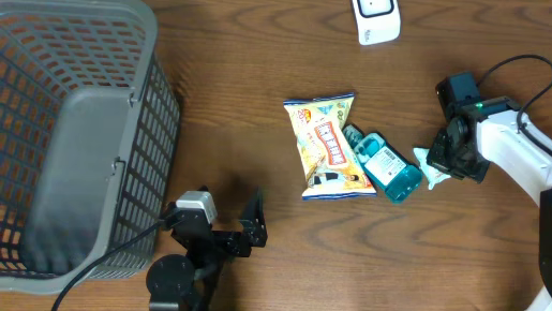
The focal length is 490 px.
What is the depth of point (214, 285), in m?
0.677
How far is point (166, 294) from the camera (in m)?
0.576
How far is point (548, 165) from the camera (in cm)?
52.9
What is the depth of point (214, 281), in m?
0.676
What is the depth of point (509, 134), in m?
0.598
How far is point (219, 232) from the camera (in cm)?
69.2
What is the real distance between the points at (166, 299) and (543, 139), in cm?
48.0
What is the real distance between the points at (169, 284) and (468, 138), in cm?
43.0
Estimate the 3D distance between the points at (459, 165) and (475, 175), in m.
0.041
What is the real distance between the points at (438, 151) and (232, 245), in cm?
37.6
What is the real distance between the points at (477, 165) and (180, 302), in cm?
51.5
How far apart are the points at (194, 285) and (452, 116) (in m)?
0.443
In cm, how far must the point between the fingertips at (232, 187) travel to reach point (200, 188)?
4.8
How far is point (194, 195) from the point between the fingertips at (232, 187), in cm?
5.8
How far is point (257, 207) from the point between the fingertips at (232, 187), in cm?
5.8
